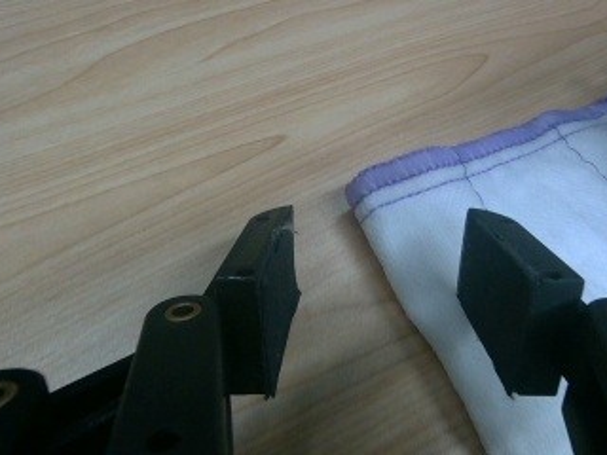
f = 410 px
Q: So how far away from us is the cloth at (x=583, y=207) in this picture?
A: The camera is 117 mm from the cloth at (x=583, y=207).
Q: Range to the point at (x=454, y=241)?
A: Estimated at 104 mm.
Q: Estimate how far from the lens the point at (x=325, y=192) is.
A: I'd estimate 132 mm.
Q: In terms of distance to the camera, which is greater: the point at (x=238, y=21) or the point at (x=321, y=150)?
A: The point at (x=238, y=21) is more distant.
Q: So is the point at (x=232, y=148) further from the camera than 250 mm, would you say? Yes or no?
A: no
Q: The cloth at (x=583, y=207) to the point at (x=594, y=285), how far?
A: I'd say 30 mm.
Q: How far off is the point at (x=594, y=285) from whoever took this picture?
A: I'd estimate 99 mm.
